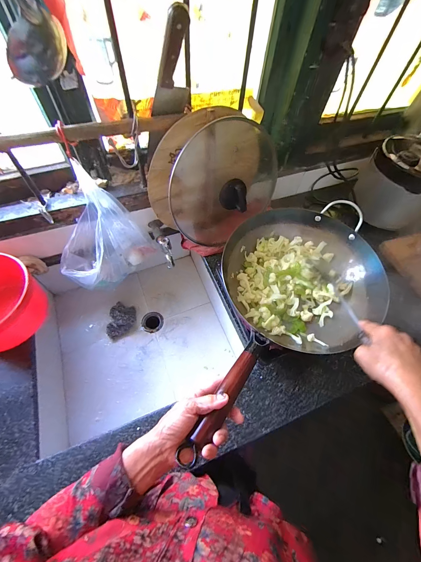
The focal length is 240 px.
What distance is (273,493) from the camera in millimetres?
1040

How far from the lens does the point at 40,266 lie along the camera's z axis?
621 millimetres

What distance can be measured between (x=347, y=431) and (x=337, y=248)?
0.889 metres

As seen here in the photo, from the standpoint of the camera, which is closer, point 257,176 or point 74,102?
point 74,102

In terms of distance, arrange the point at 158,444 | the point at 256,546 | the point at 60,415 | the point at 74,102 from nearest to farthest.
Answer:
the point at 256,546, the point at 158,444, the point at 74,102, the point at 60,415

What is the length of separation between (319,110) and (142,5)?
435 millimetres

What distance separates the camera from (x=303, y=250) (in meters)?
0.592

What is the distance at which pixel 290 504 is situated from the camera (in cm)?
100.8

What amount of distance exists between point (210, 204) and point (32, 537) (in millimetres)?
649

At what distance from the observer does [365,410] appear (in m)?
1.007

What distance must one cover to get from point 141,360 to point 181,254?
38.8 centimetres

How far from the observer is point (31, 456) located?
437 millimetres

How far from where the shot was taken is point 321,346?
1.551ft

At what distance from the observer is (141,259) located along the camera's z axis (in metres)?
0.715

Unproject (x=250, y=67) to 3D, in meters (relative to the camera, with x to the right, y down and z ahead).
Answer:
(0.091, -0.483, 0.542)

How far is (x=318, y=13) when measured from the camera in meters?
0.435

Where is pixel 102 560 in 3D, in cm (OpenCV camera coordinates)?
(-9.4, 24.2, 20.8)

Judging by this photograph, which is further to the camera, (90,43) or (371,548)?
(371,548)

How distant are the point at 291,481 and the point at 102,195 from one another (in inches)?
51.89

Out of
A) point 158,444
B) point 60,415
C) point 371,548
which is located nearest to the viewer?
point 158,444

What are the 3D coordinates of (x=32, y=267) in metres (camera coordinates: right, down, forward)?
(-0.451, -0.034, 0.608)

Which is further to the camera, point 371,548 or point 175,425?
point 371,548

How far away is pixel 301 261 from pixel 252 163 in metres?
0.287
